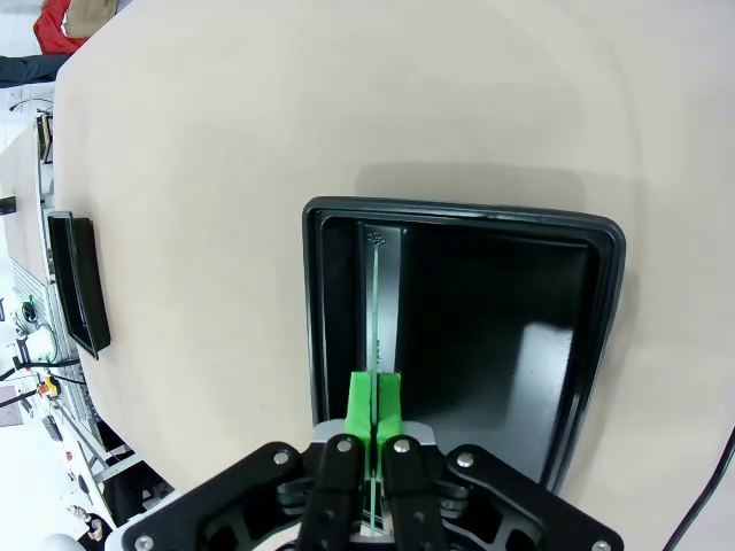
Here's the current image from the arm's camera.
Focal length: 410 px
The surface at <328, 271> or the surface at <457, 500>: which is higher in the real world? surface at <457, 500>
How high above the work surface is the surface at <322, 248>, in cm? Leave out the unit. 2.8
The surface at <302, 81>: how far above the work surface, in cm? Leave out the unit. 0.0
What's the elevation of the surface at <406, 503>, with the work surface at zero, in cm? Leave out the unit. 11.9
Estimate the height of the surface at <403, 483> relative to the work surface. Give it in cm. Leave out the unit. 11.3
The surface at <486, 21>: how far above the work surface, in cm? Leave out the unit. 0.0
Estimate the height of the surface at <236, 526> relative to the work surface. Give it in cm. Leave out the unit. 14.1
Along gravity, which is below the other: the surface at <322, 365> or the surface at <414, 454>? surface at <322, 365>
